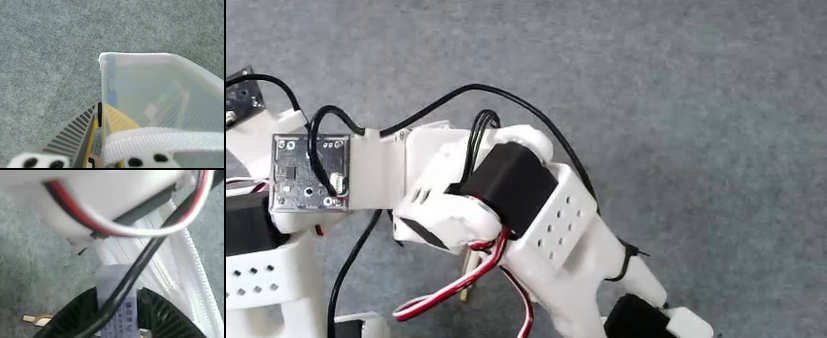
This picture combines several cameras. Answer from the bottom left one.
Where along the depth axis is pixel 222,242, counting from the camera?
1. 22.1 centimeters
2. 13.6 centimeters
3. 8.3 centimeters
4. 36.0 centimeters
4
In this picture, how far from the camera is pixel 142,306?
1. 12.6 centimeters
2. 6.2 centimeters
1
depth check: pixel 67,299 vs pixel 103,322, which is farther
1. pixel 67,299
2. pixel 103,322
1
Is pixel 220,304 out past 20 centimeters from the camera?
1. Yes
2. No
1
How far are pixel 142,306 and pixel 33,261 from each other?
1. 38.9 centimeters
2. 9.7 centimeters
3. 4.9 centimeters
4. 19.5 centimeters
4
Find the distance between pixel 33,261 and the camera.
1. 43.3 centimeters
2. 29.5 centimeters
2
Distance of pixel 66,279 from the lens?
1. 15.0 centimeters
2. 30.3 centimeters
2
